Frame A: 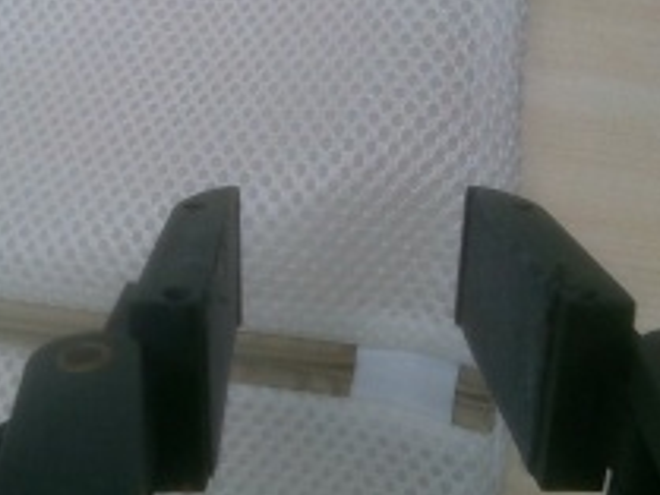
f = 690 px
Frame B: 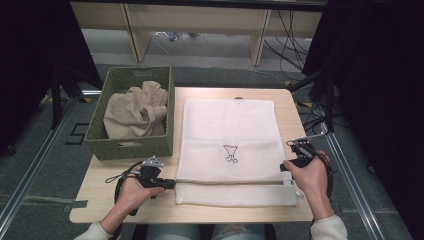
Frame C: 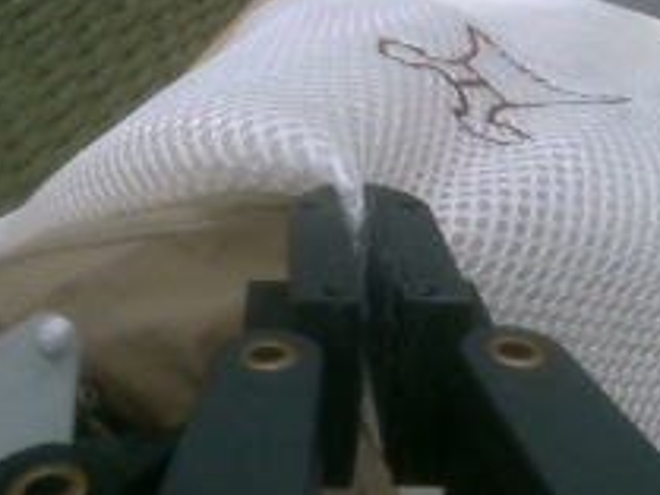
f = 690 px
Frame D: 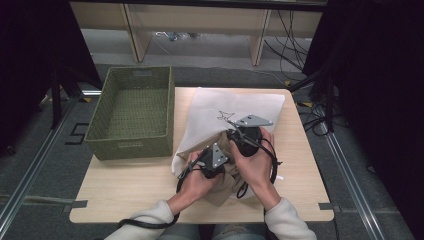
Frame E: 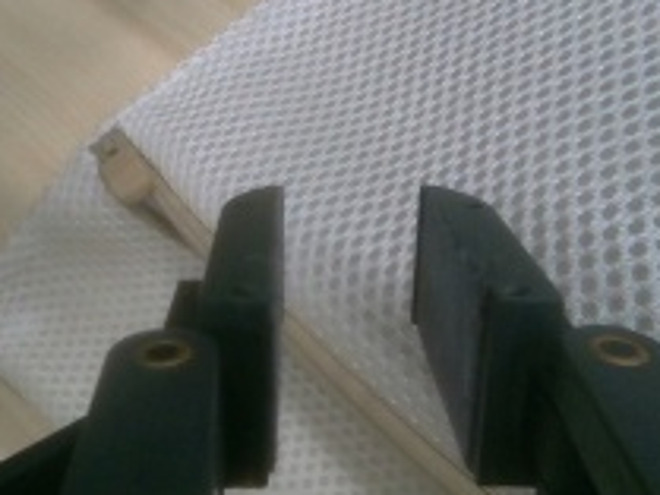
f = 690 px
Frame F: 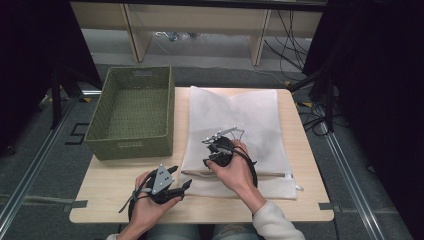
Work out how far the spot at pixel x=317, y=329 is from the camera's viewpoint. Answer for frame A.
Roughly 16.3 centimetres.

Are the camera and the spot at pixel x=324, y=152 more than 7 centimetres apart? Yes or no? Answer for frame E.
yes

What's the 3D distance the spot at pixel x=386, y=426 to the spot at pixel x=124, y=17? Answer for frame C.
Roughly 29.6 centimetres in a straight line.

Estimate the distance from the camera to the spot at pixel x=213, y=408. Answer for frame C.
I'd estimate 6.3 centimetres.

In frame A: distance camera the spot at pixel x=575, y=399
The camera is 7.7 centimetres from the spot at pixel x=575, y=399.

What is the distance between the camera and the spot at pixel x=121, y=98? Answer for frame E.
The spot at pixel x=121, y=98 sits about 21.6 centimetres away.

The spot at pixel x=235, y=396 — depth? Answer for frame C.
The spot at pixel x=235, y=396 sits about 6.5 centimetres away.

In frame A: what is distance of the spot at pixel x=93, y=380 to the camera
Looks like 6.7 centimetres.

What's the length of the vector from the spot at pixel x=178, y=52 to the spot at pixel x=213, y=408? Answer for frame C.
About 35.2 centimetres, straight-line.

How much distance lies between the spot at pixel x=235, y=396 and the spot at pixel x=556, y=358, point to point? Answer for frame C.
Approximately 3.3 centimetres.

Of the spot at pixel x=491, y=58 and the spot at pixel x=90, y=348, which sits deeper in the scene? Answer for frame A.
The spot at pixel x=491, y=58 lies farther out.

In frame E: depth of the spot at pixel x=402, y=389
Roughly 12.9 centimetres.

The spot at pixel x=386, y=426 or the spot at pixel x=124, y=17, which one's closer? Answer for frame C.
The spot at pixel x=386, y=426 is closest.

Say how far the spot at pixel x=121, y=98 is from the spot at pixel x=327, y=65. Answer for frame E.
I get 7.9 centimetres.

